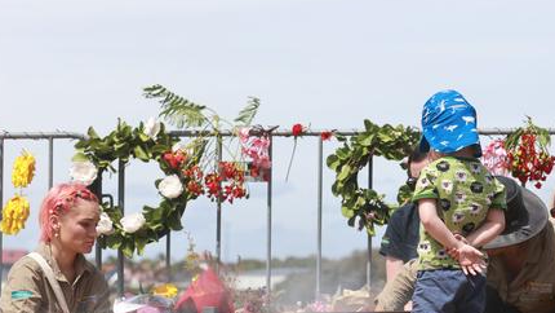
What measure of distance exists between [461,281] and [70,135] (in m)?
4.39

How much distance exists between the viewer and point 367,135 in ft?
34.1

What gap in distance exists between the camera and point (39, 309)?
24.4 ft

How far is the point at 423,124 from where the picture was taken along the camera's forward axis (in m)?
7.08

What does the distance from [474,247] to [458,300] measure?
176mm

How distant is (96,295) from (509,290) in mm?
1561

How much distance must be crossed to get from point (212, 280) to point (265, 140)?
113cm

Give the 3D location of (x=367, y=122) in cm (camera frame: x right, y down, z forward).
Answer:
(43, -17, 1040)

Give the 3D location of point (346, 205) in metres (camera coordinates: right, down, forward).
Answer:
(0.34, 0.23, 10.42)

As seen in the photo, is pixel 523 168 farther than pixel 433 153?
Yes

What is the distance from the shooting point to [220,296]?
9291 millimetres

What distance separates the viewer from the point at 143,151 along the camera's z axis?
10.6 m

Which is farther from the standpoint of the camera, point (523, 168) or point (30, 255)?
point (523, 168)

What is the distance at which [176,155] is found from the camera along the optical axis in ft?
34.9

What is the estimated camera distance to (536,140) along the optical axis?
10.4 meters

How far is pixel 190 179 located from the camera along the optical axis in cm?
1068

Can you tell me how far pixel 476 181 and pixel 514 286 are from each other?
426mm

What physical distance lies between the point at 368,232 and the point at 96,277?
287 centimetres

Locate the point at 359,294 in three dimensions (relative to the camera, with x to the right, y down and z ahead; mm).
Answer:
(325, 545, 8505)

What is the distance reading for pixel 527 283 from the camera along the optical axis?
6984mm

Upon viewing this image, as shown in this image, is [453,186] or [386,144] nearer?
[453,186]
